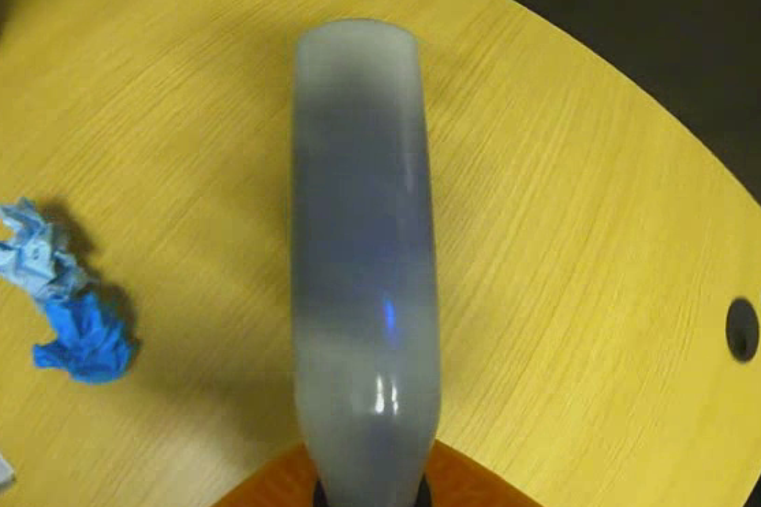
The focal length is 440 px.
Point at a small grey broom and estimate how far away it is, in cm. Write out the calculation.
Pixel: (360, 224)
Endpoints: (296, 379), (441, 373)
Apparent size = √((441 - 296)² + (379 - 373)²) = 145 px
True size ≈ 3.4 cm
Depth = focal length · true size / apparent size = 440 · 3.4 / 145 = 10.3 cm
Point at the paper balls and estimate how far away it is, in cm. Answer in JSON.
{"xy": [60, 299], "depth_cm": 15.2}
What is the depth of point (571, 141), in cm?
24.4
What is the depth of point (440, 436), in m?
0.189
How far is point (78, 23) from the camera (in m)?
0.202
